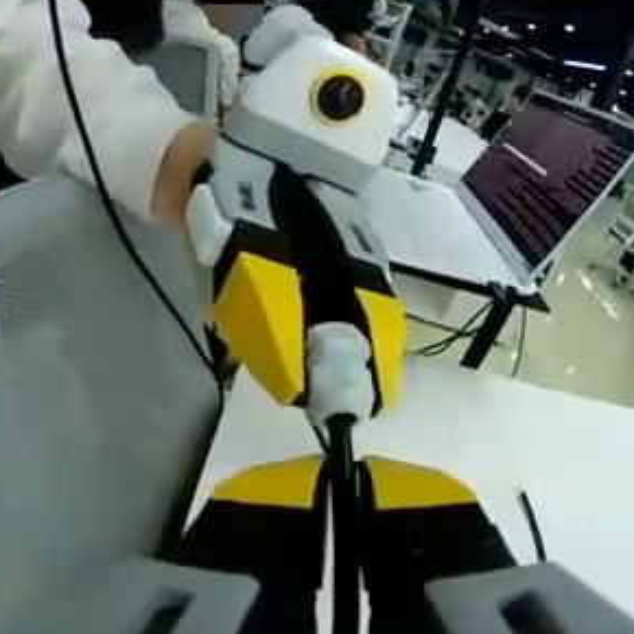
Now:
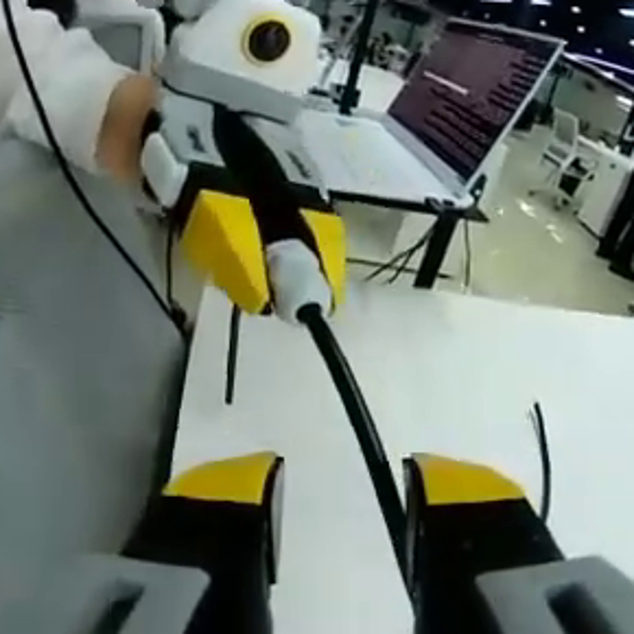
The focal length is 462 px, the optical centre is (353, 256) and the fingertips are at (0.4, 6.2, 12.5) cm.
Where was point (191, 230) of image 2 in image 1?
[227, 295]
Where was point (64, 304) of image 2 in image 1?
[98, 349]
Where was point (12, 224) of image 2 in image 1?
[50, 264]
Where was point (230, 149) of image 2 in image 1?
[285, 214]
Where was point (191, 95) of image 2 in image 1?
[251, 149]
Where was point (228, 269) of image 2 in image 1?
[262, 349]
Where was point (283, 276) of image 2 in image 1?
[321, 372]
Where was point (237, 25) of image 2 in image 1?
[306, 77]
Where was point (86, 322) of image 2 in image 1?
[119, 367]
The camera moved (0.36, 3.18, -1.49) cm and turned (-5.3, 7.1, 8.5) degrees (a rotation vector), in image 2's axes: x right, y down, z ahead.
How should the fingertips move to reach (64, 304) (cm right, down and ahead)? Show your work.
Match in image 1: (98, 349)
Lens distortion: too large to triangulate
Estimated depth ≈ 26.4 cm
Right of the camera ≈ -19.3 cm
Down from the camera ≈ 3.3 cm
From the fingertips = (right, down, depth) − fingertips = (-19.3, 3.3, 26.4) − (0.4, 6.2, 12.5) = (-19.7, -2.9, 13.9) cm
Would closing now pinch that exact spot? no
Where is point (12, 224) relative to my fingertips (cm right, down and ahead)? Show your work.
Match in image 1: (50, 264)
Lens distortion: too large to triangulate
Estimated depth ≈ 22.3 cm
Right of the camera ≈ -20.7 cm
Down from the camera ≈ -1.9 cm
From the fingertips = (right, down, depth) − fingertips = (-20.7, -1.9, 22.3) − (0.4, 6.2, 12.5) = (-21.1, -8.1, 9.8) cm
Would closing now pinch that exact spot? no
